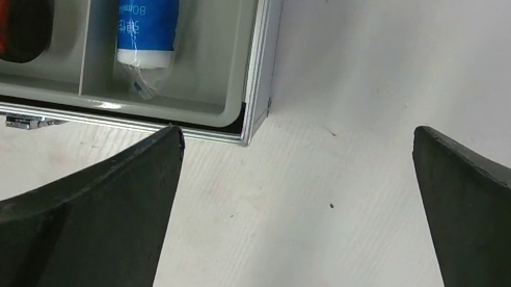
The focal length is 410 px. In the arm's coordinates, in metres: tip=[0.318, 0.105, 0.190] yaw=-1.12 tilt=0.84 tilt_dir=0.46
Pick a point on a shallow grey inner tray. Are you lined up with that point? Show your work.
Shallow grey inner tray: pixel (84, 66)
Going straight down, the gripper lands at: (301, 98)
Gap right in the image ≈ -0.118 m
Gap up in the image ≈ 0.026 m
Image right, in the arm's axes = (cos(yaw), sin(yaw)) = (cos(-1.12), sin(-1.12)) = (0.436, -0.900)
Image up, in the arm's axes = (-sin(yaw), cos(yaw)) = (0.900, 0.436)
Move = gap right × image right + gap up × image up = -0.118 × (0.436, -0.900) + 0.026 × (0.900, 0.436) = (-0.028, 0.118) m
Target = tip + move = (0.318, 0.105) + (-0.028, 0.118) = (0.290, 0.223) m
Distance to move = √((-0.028)² + 0.118²) = 0.121 m
Lined up (within 0.02 m)? 0.121 ≥ 0.02, so no
